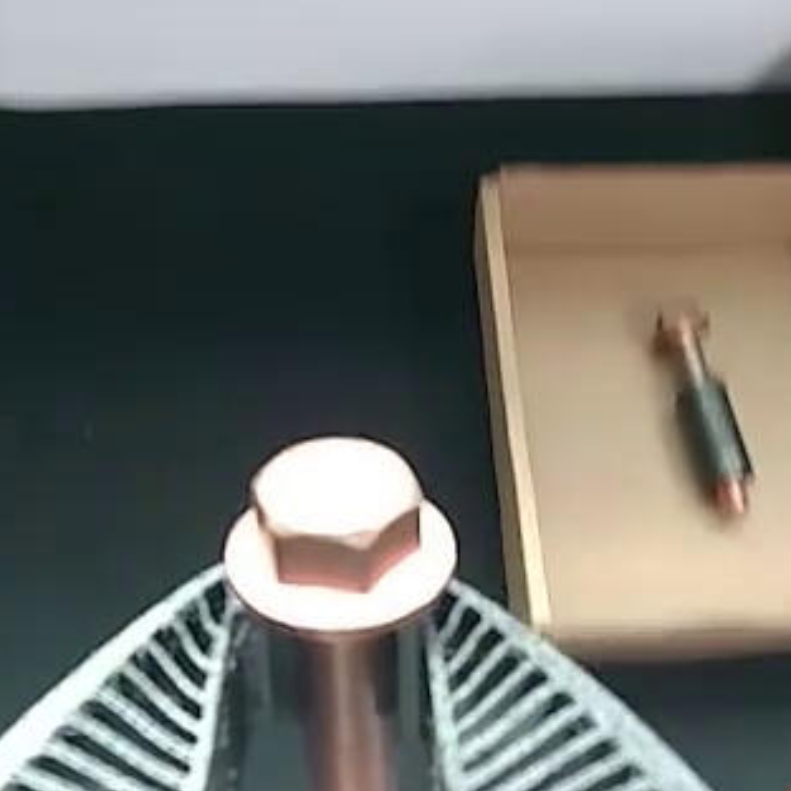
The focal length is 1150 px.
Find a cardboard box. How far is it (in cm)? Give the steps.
Position in the image: (524, 433)
Edges: (734, 165), (765, 649)
Span in pixels = √((765 − 734)² + (649 − 165)²) = 485 px
Physical span ≈ 16.2 cm
Distance from the camera = focal length × physical span / span in pixels = 1150 × 16.2 / 485 = 38.4 cm
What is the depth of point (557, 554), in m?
0.365
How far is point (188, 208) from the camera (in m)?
0.407
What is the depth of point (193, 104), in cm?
42.7
